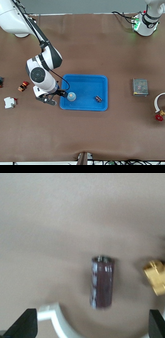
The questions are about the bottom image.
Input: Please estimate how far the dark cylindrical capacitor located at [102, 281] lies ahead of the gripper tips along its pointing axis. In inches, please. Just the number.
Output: 2.7
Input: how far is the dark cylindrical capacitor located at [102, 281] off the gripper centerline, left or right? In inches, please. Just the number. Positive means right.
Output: 0.3
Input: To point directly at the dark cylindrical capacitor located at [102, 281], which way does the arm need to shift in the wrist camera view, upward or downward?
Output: up
